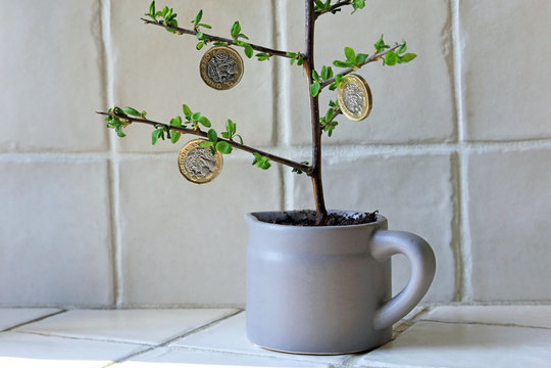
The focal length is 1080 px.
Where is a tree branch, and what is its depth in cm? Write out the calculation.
Position in the image: (204, 134)
Edge pixels: (96, 111), (310, 169)
Size in pixels = sqrt((310 - 96)^2 + (169 - 111)^2) = 222 px
Actual size ≈ 11.6 cm
Distance from the camera = focal length * actual size / size in pixels = 1080 * 11.6 / 222 = 56.4 cm
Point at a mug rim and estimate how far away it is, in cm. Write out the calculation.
Position in the image: (282, 226)
Edge pixels: (245, 219), (385, 221)
Size in pixels = sqrt((385 - 245)^2 + (221 - 219)^2) = 140 px
Actual size ≈ 7.5 cm
Distance from the camera = focal length * actual size / size in pixels = 1080 * 7.5 / 140 = 57.9 cm
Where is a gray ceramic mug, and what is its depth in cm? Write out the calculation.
Position in the image: (328, 283)
Edge pixels: (248, 289), (432, 277)
Size in pixels = sqrt((432 - 248)^2 + (289 - 277)^2) = 184 px
Actual size ≈ 9.4 cm
Distance from the camera = focal length * actual size / size in pixels = 1080 * 9.4 / 184 = 55.2 cm
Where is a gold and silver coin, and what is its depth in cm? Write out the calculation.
Position in the image: (355, 97)
Edge pixels: (350, 75), (359, 120)
Size in pixels = sqrt((359 - 350)^2 + (120 - 75)^2) = 46 px
Actual size ≈ 2.3 cm
Distance from the camera = focal length * actual size / size in pixels = 1080 * 2.3 / 46 = 54.0 cm
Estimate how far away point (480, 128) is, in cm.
64.4
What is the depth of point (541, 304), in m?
0.647
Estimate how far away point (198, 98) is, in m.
0.662
